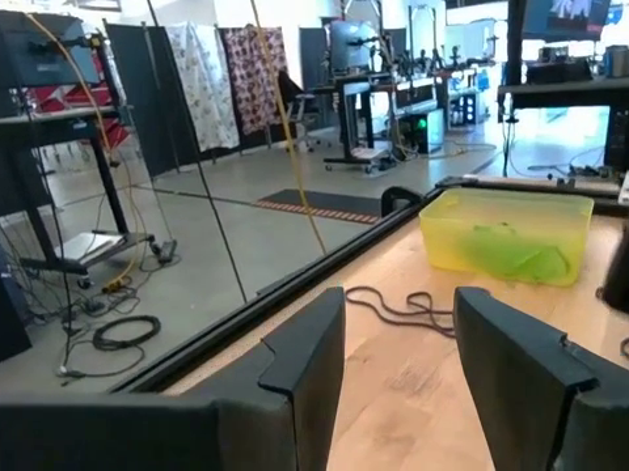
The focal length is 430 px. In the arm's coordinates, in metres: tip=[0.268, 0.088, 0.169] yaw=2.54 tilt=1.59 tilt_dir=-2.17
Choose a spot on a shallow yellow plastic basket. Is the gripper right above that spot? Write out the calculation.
Shallow yellow plastic basket: at (505, 234)
Where the gripper would land: below the picture
Gap right in the picture ≈ 0.138 m
Gap up in the picture ≈ 0.341 m
Picture right, in the arm's axes = (cos(yaw), sin(yaw)) = (cos(2.54), sin(2.54)) = (-0.824, 0.566)
Picture up, in the arm's axes = (-sin(yaw), cos(yaw)) = (-0.566, -0.824)
Move = gap right * picture right + gap up * picture up = 0.138 * (-0.824, 0.566) + 0.341 * (-0.566, -0.824) = (-0.307, -0.203) m
New position = tip + move = (0.268, 0.088) + (-0.307, -0.203) = (-0.039, -0.115) m
Distance to move = sqrt((-0.307)^2 + (-0.203)^2) = 0.368 m
Lined up (within 0.02 m)? 0.368 >= 0.02, so no
